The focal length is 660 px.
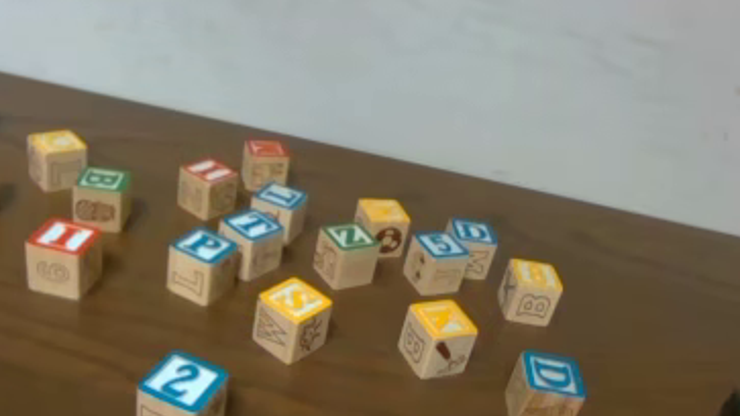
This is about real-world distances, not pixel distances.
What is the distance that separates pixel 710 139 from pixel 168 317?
49.1 cm

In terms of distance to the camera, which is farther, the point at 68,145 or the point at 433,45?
the point at 433,45

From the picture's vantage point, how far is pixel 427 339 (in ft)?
1.172

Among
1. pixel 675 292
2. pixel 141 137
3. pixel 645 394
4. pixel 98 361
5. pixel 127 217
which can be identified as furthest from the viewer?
pixel 141 137

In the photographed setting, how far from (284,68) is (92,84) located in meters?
0.178

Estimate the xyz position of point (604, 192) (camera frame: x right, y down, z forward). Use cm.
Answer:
(21.9, -1.4, 62.2)

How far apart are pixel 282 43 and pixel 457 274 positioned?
270 mm

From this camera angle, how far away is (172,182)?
499 millimetres

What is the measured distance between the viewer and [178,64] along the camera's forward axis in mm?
593

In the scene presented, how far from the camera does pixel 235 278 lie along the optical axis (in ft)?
1.309

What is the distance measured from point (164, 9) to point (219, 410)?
397 millimetres

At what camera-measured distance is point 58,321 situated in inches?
13.57

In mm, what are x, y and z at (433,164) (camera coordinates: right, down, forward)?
(59, -40, 619)

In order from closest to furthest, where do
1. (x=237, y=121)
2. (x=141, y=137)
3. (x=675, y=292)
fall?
(x=675, y=292) → (x=141, y=137) → (x=237, y=121)

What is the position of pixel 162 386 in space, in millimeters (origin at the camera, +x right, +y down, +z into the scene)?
(-89, 77, 279)

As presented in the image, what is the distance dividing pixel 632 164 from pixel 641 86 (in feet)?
0.235

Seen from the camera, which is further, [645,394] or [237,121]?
[237,121]

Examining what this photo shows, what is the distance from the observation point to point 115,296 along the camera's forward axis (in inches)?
14.66

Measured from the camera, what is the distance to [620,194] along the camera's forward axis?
0.622 meters

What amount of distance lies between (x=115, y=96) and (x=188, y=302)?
307 millimetres

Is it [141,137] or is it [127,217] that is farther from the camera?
[141,137]

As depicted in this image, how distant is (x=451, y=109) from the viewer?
59.6cm

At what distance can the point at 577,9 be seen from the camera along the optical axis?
0.555m
